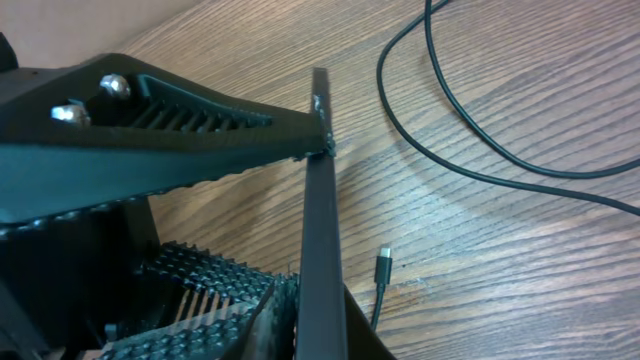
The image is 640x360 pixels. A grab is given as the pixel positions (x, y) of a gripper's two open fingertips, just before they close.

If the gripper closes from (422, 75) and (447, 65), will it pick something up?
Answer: Yes

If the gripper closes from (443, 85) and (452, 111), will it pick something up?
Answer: No

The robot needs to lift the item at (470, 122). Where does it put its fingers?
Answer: [[433, 106], [462, 90]]

